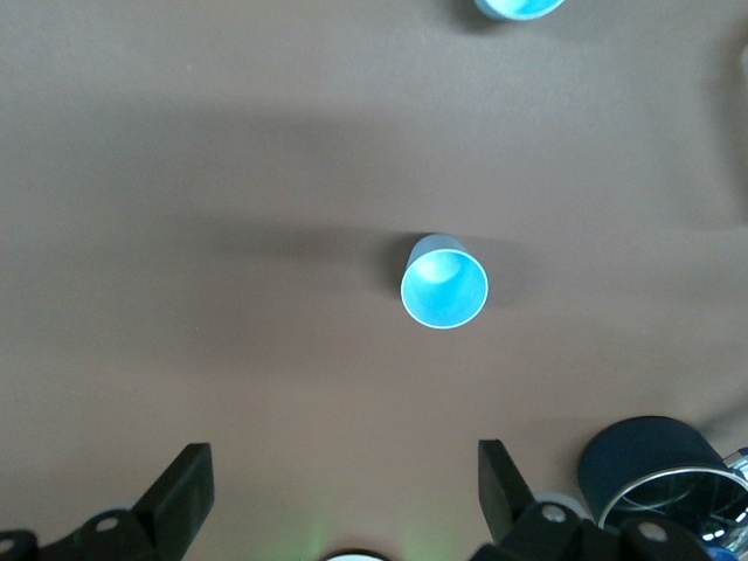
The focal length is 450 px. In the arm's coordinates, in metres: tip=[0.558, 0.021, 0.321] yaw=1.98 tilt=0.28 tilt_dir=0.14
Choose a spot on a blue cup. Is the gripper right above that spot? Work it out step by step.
Blue cup: at (445, 281)
Spot straight below the gripper: (386, 222)
Error right in the picture ~ 0.062 m
Error up in the picture ~ -0.062 m
Picture right, in the arm's axes = (cos(yaw), sin(yaw)) = (cos(1.98), sin(1.98)) = (-0.398, 0.917)
Picture up, in the arm's axes = (-sin(yaw), cos(yaw)) = (-0.917, -0.398)
Move = error right * picture right + error up * picture up = 0.062 * (-0.398, 0.917) + (-0.062) * (-0.917, -0.398) = (0.032, 0.082) m
Goal = tip + move = (0.558, 0.021) + (0.032, 0.082) = (0.590, 0.103) m
Length of the move = sqrt(0.032**2 + 0.082**2) = 0.088 m
Lined up (within 0.02 m)? 0.088 >= 0.02, so no
